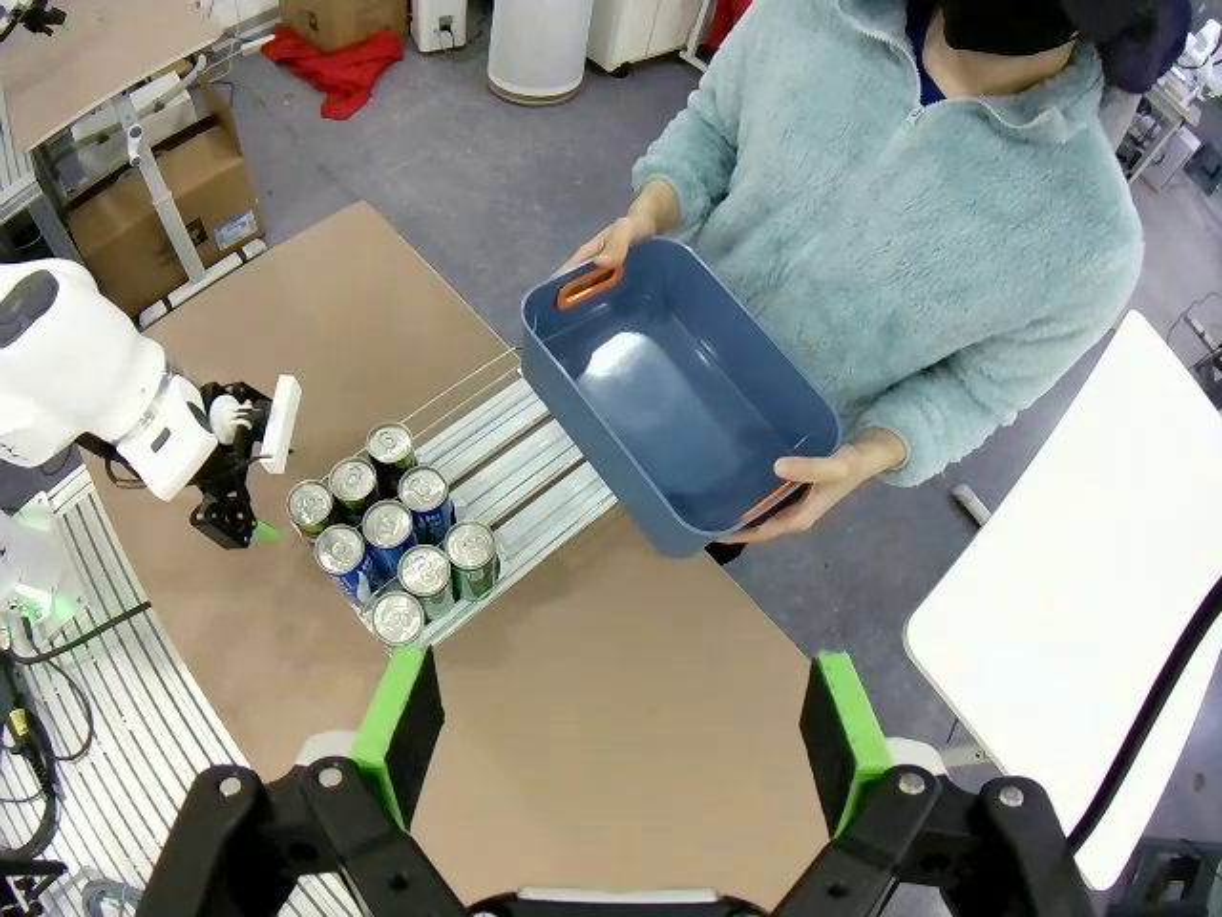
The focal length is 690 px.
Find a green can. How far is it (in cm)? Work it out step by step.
Position in the image: (472, 554)
Edge pixels: (451, 565), (497, 554)
Span in pixels = √((497 - 451)² + (565 - 554)²) = 47 px
Actual span ≈ 4.8 cm
Depth = focal length × actual span / span in pixels = 690 × 4.8 / 47 = 70.5 cm
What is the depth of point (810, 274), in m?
0.672
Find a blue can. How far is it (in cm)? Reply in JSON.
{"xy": [388, 530], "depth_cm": 66.3}
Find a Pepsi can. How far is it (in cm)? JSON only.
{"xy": [340, 553], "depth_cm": 64.5}
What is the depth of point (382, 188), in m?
2.187
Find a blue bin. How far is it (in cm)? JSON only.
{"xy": [663, 381], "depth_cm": 71.2}
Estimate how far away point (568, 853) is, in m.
0.681
